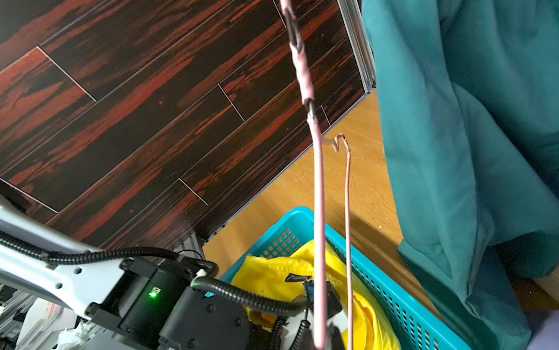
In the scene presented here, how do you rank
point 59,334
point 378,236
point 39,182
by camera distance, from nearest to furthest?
point 378,236 < point 39,182 < point 59,334

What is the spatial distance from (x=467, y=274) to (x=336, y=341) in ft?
0.57

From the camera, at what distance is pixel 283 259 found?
386 mm

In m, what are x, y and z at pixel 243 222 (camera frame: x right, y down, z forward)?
(-0.094, 0.124, 0.722)

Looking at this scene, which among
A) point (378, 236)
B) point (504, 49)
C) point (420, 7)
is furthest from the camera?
point (378, 236)

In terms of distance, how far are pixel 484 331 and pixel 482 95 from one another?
23.6cm

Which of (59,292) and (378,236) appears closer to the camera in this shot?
(59,292)

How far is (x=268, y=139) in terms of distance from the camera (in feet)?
2.67

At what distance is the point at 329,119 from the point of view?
2.878ft

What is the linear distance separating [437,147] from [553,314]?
24.0cm

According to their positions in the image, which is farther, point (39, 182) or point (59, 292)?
point (39, 182)

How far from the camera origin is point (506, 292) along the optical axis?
0.22 m

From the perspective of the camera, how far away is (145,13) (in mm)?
604

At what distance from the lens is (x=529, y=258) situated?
0.817 feet

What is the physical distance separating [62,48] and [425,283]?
76.1cm

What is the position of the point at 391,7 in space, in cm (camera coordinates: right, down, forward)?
(5.6, -7.7, 12.8)

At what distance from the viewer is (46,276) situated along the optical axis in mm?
229

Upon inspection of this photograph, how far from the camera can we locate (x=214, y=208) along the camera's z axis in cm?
82.0

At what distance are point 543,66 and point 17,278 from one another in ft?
1.44

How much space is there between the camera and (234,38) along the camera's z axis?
683 mm

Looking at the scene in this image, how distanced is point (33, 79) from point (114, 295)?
1.793ft

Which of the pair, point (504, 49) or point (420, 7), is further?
point (504, 49)

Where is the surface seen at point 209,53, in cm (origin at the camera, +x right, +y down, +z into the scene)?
(-16.2, -26.8, 67.3)
